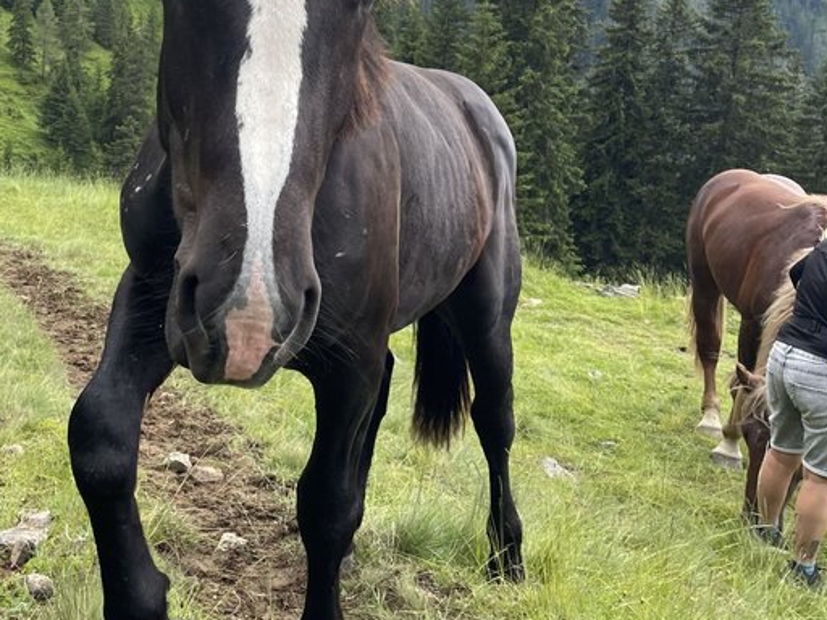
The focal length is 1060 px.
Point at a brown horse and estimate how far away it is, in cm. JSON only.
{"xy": [748, 280], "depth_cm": 406.6}
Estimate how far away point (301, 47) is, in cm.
162.4
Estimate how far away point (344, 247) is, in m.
1.922
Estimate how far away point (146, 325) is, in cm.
187.7
